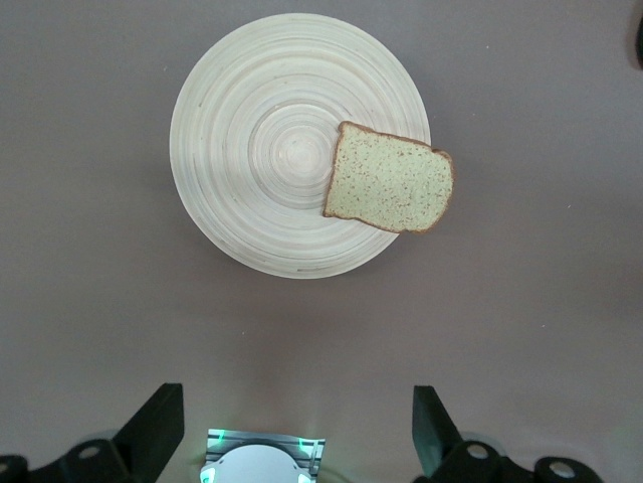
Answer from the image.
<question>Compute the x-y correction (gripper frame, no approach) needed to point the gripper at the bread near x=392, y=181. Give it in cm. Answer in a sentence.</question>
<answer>Aligning the claw with the bread near x=392, y=181 in the gripper frame takes 8.9 centimetres right and 11.1 centimetres up.</answer>
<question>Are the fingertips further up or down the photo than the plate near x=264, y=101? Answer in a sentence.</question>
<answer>In the photo, the fingertips appear further down.</answer>
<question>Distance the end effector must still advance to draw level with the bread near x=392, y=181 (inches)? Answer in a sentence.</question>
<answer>For the fingertips to be even with the bread near x=392, y=181, the arm must advance 11.9 inches.</answer>
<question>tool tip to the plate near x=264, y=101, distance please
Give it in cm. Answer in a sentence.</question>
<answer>The plate near x=264, y=101 sits 37.2 centimetres from the gripper's fingertips.</answer>
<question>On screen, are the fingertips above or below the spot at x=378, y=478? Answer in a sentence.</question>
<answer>In the photo, the fingertips are above the spot at x=378, y=478.</answer>
